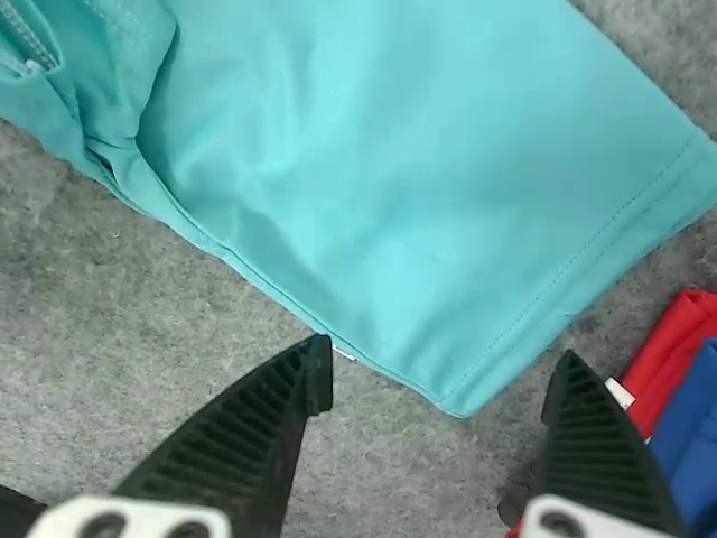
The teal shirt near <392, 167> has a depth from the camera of 18.4 cm.
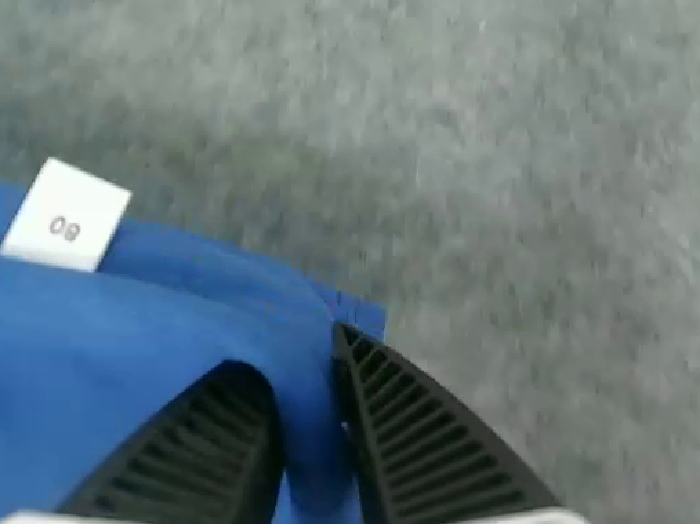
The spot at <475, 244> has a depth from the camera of 20.5 cm.
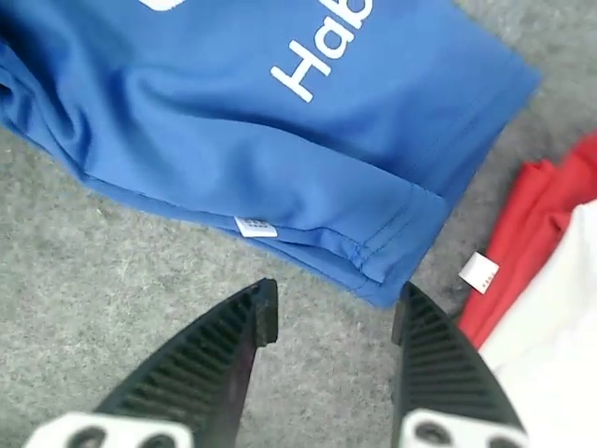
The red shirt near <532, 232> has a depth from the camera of 18.6 cm.
